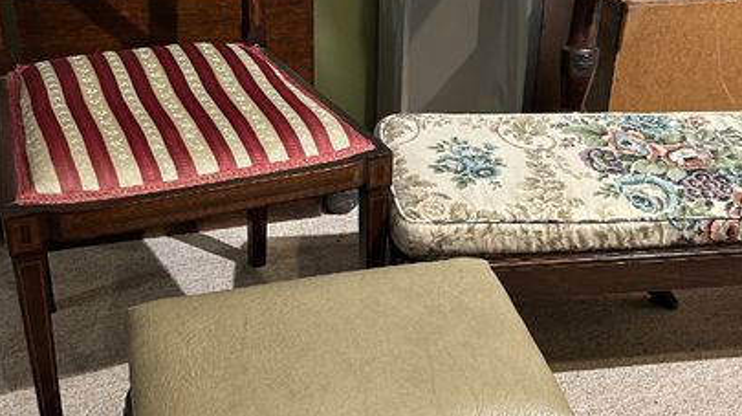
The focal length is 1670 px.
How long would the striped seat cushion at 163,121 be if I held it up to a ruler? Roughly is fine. 0.4 meters
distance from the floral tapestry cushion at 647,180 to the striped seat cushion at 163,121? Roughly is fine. 0.6 meters
